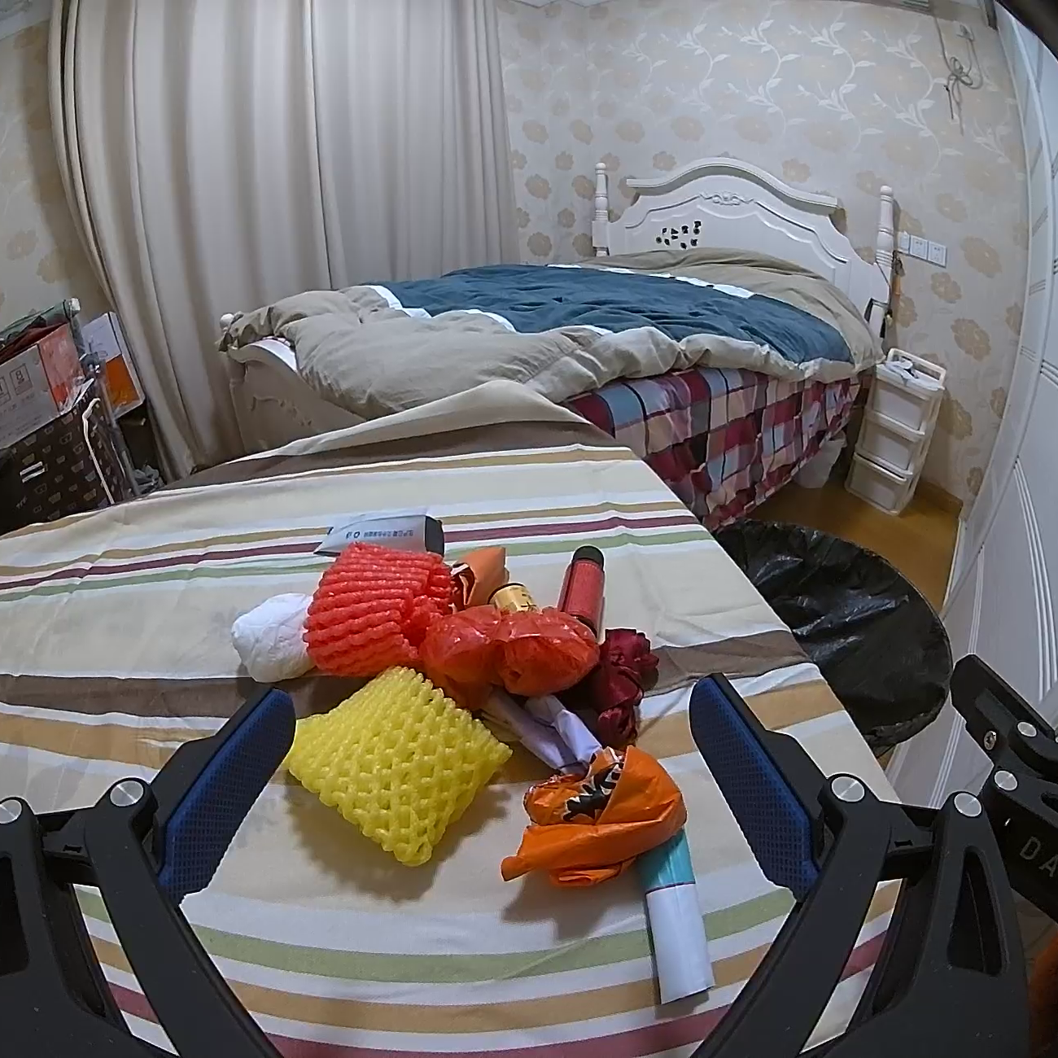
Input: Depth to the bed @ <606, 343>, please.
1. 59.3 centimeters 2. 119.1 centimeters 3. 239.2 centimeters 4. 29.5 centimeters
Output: 1.
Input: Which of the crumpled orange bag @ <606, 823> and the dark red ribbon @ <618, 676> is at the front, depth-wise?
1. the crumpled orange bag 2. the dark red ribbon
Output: 1.
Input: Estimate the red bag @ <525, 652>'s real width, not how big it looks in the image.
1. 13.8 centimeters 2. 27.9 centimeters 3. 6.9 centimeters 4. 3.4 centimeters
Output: 4.
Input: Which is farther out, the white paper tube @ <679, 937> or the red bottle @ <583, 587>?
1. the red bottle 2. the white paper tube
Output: 1.
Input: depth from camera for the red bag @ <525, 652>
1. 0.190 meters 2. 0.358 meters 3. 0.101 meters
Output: 1.
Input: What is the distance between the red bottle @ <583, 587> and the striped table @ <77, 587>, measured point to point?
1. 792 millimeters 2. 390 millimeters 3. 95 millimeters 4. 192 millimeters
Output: 2.
